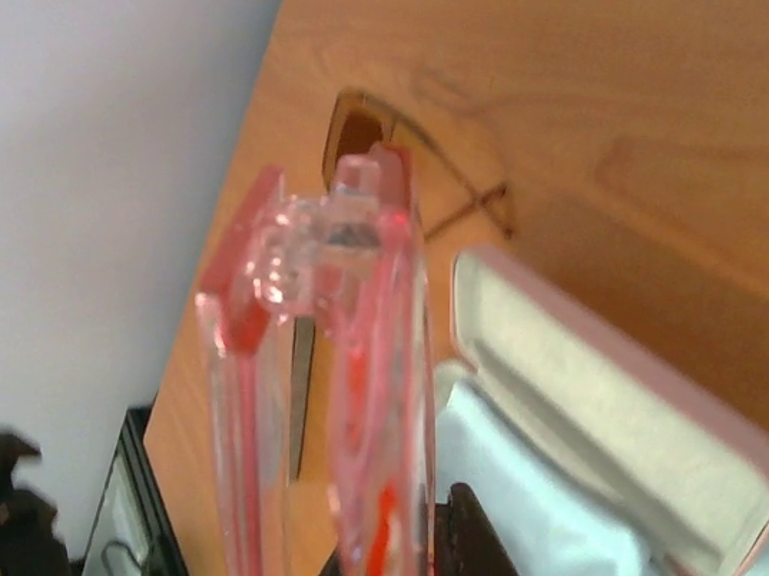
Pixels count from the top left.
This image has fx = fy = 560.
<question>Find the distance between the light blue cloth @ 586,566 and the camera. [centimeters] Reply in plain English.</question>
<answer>Relative to the camera, the light blue cloth @ 586,566 sits at a depth of 22.4cm.</answer>
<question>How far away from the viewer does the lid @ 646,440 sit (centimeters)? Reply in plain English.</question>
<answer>The lid @ 646,440 is at a depth of 21.6cm.</answer>
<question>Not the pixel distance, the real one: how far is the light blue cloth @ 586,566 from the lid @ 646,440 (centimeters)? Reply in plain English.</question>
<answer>From the light blue cloth @ 586,566 to the lid @ 646,440 it is 5.7cm.</answer>
